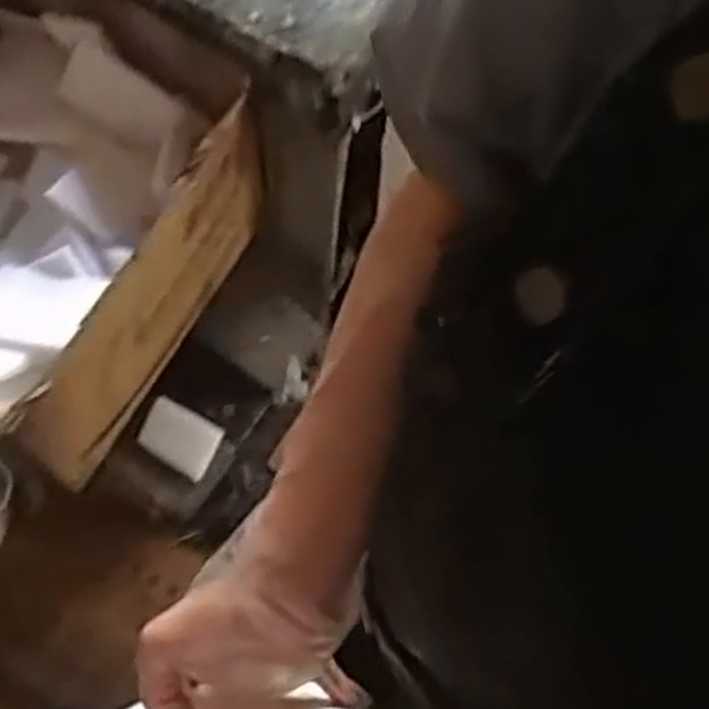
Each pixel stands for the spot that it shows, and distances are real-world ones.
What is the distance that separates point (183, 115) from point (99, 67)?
0.276 ft

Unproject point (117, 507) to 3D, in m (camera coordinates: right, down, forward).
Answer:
(-0.334, 0.216, 1.363)

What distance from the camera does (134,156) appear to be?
0.930 meters

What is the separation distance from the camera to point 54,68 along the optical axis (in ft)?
3.207

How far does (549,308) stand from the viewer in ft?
0.908

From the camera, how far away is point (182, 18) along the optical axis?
0.836m

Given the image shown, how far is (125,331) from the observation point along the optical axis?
0.822 m

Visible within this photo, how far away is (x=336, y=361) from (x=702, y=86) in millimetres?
259

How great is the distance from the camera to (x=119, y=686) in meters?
1.297

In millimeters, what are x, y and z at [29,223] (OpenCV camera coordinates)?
(-320, -128, 965)

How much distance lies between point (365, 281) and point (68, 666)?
3.325 feet

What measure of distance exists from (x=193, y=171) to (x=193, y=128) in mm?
131

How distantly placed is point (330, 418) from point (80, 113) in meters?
0.575

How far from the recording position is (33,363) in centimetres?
80.8

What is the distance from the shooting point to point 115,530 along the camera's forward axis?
4.456 feet

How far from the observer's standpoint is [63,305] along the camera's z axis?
846 millimetres

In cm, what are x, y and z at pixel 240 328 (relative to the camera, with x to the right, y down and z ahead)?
(-12.2, -2.6, 105.0)
